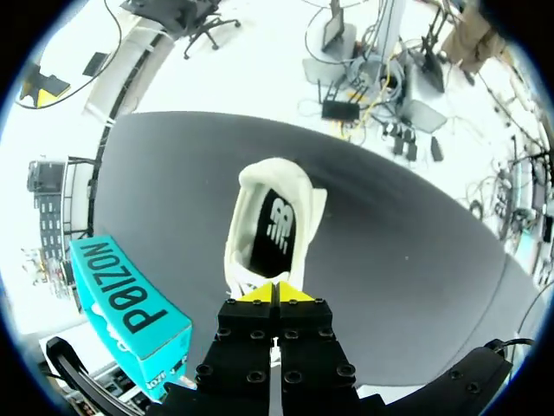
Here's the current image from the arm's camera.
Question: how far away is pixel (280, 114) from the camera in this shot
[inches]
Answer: 39.8 in

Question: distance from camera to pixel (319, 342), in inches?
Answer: 2.5 in

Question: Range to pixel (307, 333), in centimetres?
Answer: 6.9 cm

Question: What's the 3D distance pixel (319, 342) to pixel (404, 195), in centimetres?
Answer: 22.8 cm

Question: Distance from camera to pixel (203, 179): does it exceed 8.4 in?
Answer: yes

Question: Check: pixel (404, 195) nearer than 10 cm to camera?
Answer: no

